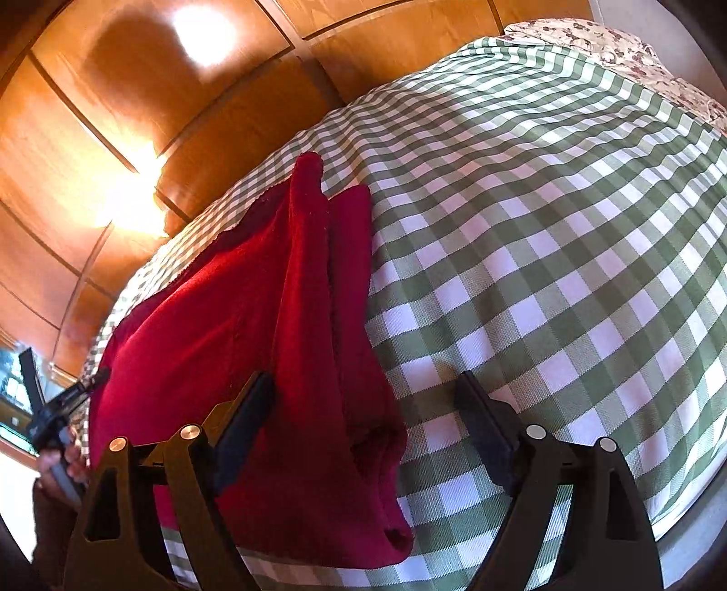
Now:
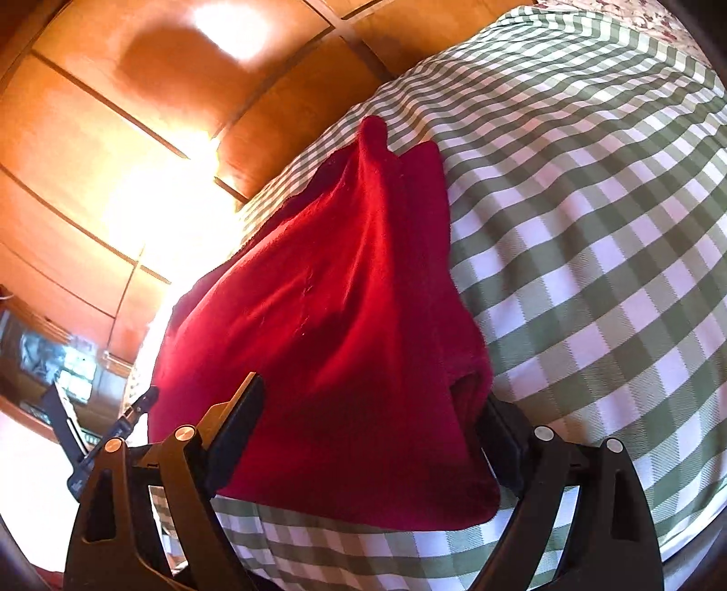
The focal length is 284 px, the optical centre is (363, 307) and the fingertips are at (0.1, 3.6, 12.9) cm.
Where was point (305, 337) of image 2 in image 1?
[231, 388]
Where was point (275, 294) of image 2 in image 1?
[206, 337]
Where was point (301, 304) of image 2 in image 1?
[229, 351]
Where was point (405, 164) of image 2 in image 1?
[332, 211]
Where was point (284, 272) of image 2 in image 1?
[214, 313]
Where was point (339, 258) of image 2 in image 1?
[265, 306]
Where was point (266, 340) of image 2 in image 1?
[196, 384]
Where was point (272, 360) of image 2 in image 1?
[200, 406]
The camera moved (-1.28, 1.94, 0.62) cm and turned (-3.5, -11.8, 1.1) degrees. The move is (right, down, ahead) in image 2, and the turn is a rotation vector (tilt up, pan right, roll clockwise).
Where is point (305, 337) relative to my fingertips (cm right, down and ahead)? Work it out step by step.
Match in image 1: (231, 388)
Lens distortion: too large to triangulate
Depth ~ 15.0 cm
Right of the camera = (x - centre x) * depth / focal length = (305 - 363) * 15.0 / 284 = -3.1 cm
Down from the camera = (y - centre y) * depth / focal length = (337 - 307) * 15.0 / 284 = 1.6 cm
From the fingertips = (right, down, depth) - fingertips = (-3.1, 1.6, 15.0) - (0.1, 3.6, 12.9) = (-3.2, -2.0, 2.1) cm
Between the fingers? no
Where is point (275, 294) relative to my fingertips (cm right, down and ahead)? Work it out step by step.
Match in image 1: (206, 337)
Lens distortion: too large to triangulate
Depth ~ 18.6 cm
Right of the camera ~ -6.0 cm
Down from the camera ~ -0.9 cm
From the fingertips = (right, down, depth) - fingertips = (-6.0, -0.9, 18.6) - (0.1, 3.6, 12.9) = (-6.1, -4.5, 5.7) cm
Between the fingers? no
